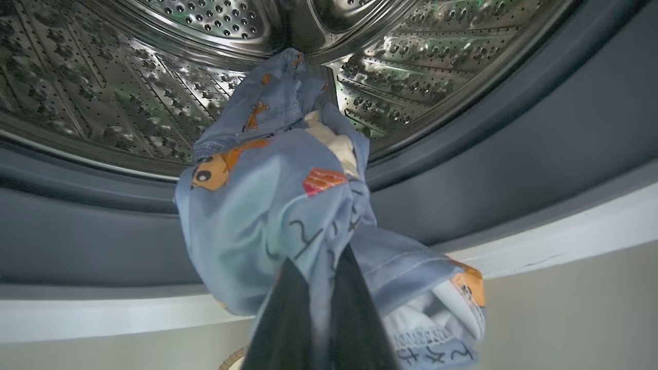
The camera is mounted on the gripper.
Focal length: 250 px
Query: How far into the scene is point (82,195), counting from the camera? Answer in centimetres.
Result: 15.8 cm
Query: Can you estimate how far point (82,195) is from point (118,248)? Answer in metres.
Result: 0.045 m
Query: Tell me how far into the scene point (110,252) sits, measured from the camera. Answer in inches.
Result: 5.9 in
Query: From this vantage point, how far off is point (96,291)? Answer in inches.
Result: 5.4 in
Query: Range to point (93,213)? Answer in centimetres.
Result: 15.6 cm
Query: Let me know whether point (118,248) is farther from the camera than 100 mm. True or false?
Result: true
